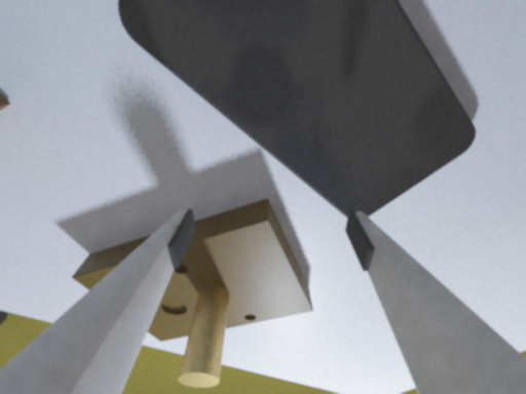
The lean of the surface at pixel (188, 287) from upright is 90°.
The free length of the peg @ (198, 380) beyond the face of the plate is 5.0 centimetres.
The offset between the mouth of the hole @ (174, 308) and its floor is 0.3 centimetres.
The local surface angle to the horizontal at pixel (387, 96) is 0°.
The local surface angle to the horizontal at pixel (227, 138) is 0°.
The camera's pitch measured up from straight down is 35°.
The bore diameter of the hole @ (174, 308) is 1.9 centimetres.
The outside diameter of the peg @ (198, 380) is 2.2 centimetres.
